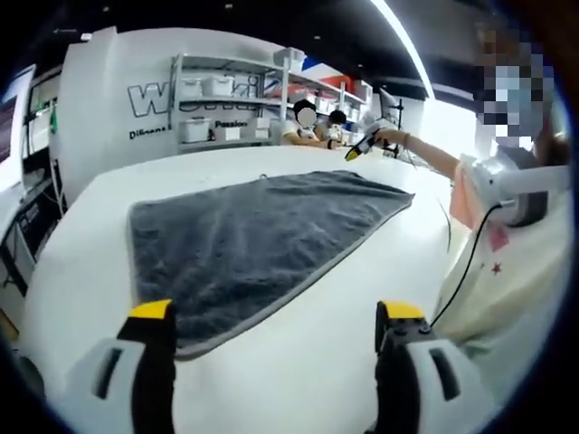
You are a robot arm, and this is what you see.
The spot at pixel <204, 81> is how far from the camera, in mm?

1732 millimetres

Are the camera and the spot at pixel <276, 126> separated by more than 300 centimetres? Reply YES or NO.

NO

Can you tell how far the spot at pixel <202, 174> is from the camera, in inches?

22.2 inches

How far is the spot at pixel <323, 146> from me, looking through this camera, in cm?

151.9 centimetres

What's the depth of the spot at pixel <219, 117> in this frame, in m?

2.586 metres

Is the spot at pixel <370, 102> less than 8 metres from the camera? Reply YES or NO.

YES

